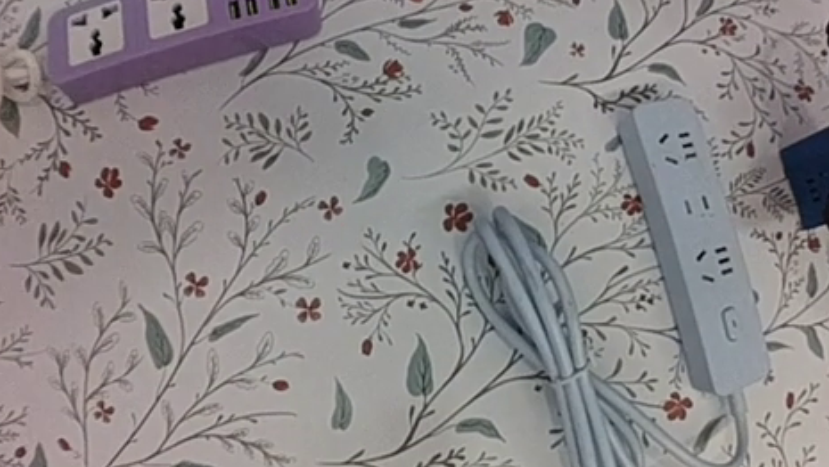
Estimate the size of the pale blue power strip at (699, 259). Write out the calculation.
True size ≈ 17.2 cm
Opposite edges: (655, 102), (737, 390)
Size in the image = sqrt((737 - 655)^2 + (390 - 102)^2) = 299 px
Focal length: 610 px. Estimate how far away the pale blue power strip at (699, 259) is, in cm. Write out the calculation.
Depth = focal length * true size / size in the image = 610 * 17.2 / 299 = 35.1 cm
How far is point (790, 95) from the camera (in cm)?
40.3
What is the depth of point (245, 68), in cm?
31.3
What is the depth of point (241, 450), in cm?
28.0
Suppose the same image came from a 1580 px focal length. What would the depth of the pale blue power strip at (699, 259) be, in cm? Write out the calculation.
Depth = focal length * true size / size in the image = 1580 * 17.2 / 299 = 90.9 cm
